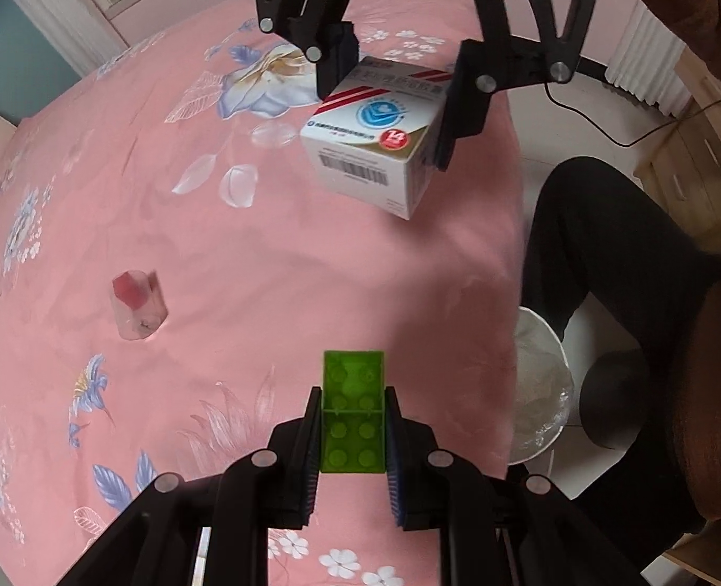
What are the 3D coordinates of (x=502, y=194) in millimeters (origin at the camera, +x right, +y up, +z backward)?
(136, 96, -278)

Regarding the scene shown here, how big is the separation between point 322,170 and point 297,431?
100 millimetres

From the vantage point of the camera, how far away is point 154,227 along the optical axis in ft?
1.01

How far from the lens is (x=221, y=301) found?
265 millimetres

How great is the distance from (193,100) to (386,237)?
366mm

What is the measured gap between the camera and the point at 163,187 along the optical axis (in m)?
0.32

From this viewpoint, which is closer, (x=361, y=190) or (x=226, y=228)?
(x=361, y=190)

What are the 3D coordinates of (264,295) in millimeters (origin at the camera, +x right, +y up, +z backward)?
(-79, -2, -259)

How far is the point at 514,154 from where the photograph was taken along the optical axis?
0.31 m

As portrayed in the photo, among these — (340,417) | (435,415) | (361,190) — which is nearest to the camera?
(340,417)

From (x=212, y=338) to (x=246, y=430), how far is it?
0.276 feet

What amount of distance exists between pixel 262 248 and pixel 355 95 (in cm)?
18.9

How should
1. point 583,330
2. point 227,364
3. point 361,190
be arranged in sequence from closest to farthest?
1. point 361,190
2. point 227,364
3. point 583,330

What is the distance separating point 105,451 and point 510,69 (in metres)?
0.43

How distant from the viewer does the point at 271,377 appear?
235 millimetres

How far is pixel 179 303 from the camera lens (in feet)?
0.90

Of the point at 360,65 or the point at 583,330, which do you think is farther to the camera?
the point at 583,330

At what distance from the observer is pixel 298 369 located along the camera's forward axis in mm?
233

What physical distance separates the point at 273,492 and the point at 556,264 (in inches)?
20.12

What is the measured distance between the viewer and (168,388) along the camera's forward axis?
9.81 inches

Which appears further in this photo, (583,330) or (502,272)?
(583,330)

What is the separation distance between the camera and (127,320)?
245mm

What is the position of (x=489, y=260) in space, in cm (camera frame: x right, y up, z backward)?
(10.7, 2.8, -25.3)
